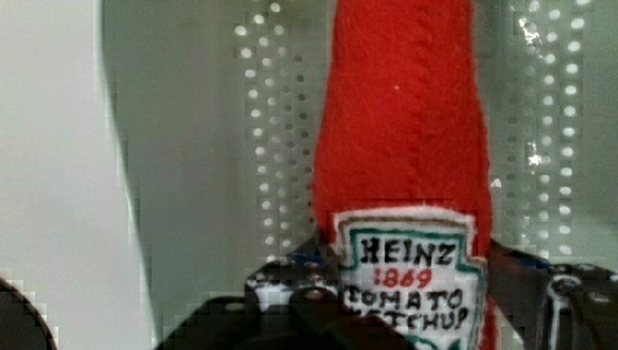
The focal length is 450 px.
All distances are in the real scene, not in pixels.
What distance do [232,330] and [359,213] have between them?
0.180 ft

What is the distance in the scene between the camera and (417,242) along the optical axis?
0.133 m

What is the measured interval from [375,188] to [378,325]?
5.4 centimetres

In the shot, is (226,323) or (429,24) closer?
(226,323)

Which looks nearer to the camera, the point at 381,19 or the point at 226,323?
the point at 226,323

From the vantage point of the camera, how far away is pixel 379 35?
0.441 feet

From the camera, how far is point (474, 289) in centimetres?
13.8

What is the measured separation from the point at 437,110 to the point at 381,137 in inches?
0.73

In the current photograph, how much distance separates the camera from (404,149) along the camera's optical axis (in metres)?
0.131

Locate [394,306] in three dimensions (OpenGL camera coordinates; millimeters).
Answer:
(23, -41, -135)

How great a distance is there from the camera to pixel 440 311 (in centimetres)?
13.5

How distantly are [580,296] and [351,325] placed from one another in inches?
2.46

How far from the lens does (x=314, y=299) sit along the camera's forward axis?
4.21 inches

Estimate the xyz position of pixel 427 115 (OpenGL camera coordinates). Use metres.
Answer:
(0.033, 0.016, -0.131)

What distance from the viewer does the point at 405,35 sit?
13.3 centimetres

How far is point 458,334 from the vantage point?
13.7 cm

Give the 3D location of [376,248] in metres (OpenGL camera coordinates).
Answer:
(0.018, -0.023, -0.134)

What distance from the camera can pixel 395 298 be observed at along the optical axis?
134 mm

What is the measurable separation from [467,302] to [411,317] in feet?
0.059
